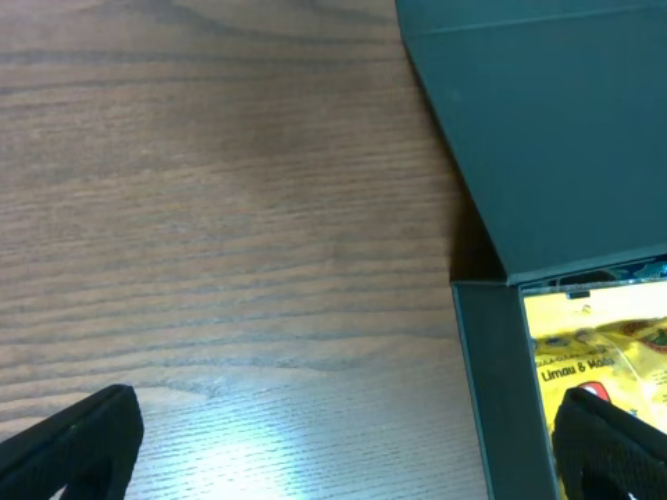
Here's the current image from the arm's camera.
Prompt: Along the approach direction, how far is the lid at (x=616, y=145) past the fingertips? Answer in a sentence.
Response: For the fingertips to be even with the lid at (x=616, y=145), the arm must advance 18.4 cm.

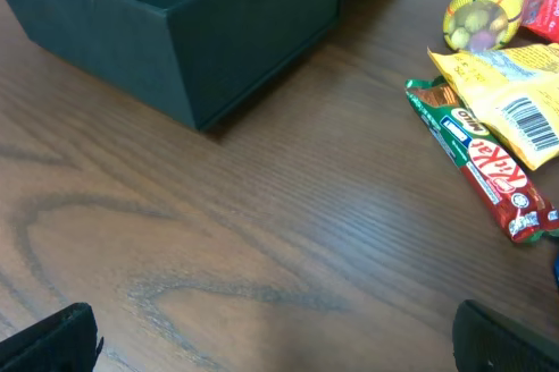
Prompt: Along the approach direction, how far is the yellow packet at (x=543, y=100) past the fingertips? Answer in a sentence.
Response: For the fingertips to be even with the yellow packet at (x=543, y=100), the arm must advance 16.0 cm.

